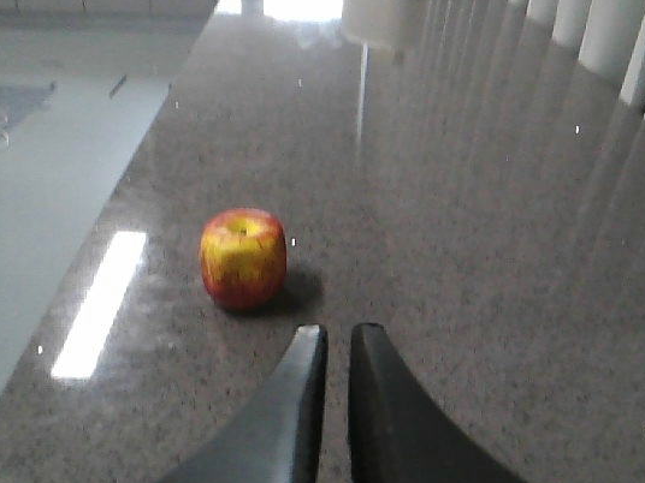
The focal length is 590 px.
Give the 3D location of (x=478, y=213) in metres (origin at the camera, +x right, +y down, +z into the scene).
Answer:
(0.161, -0.029, 0.608)

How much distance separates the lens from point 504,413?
40.4 cm

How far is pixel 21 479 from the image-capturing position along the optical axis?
0.352 meters

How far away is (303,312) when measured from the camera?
0.473m

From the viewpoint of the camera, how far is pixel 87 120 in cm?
279.2

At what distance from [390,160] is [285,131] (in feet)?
0.483

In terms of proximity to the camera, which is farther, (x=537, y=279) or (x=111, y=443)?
(x=537, y=279)

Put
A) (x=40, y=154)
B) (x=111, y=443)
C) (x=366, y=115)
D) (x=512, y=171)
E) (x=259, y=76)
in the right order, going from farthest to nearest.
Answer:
(x=40, y=154) → (x=259, y=76) → (x=366, y=115) → (x=512, y=171) → (x=111, y=443)

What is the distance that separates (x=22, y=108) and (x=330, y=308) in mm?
2869

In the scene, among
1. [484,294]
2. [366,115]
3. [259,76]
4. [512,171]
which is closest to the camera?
[484,294]

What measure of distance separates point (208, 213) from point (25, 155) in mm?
2224

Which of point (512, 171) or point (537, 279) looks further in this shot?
point (512, 171)

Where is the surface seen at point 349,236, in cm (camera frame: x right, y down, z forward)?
(2.6, -0.5, 56.5)

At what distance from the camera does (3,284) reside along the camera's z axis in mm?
1831

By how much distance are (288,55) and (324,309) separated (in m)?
0.661

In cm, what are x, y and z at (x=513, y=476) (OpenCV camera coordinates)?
(2.4, 3.0, 7.6)

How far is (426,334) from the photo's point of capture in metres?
0.461

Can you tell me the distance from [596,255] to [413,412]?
1.735 ft

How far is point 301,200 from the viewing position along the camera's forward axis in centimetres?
61.8

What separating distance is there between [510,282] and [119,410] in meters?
0.328

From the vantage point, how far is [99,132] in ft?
8.824

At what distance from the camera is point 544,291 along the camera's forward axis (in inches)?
20.11

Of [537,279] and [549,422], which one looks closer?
[549,422]
